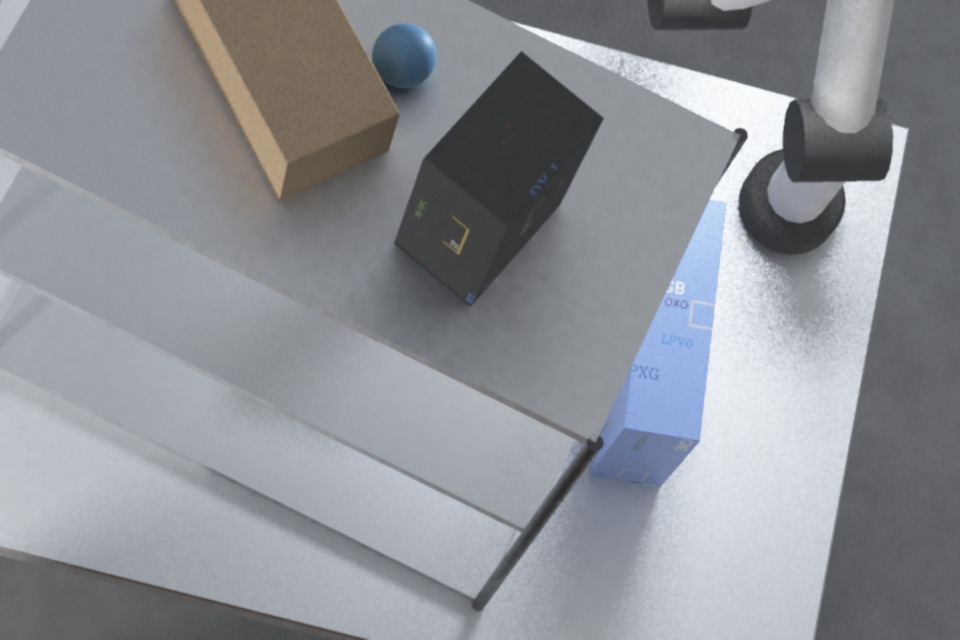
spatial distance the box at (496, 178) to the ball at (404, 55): 0.18 meters
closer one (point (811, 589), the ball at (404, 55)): The ball at (404, 55)
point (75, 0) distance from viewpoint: 1.77 meters
